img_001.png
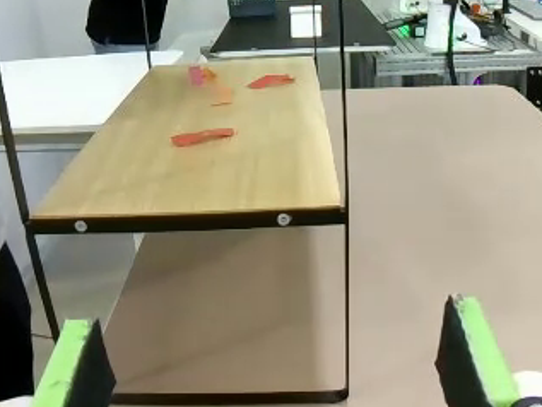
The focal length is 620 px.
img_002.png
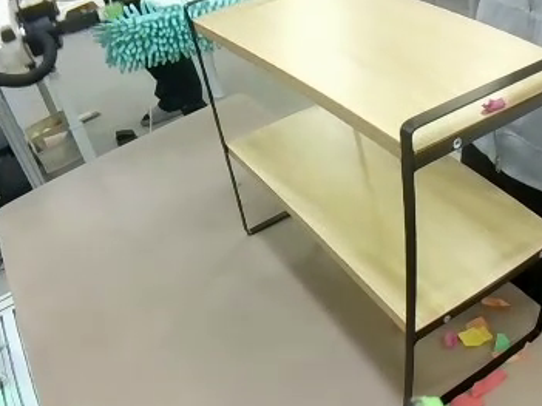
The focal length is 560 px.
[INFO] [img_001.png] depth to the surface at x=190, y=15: 354.2 centimetres.
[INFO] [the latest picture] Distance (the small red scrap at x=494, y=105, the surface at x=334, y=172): 30.4 centimetres.
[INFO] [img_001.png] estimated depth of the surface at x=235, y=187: 40.1 centimetres.
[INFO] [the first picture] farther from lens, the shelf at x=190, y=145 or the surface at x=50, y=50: The surface at x=50, y=50.
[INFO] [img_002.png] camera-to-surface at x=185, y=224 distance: 89.5 centimetres.
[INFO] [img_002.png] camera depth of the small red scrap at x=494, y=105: 37.3 centimetres.
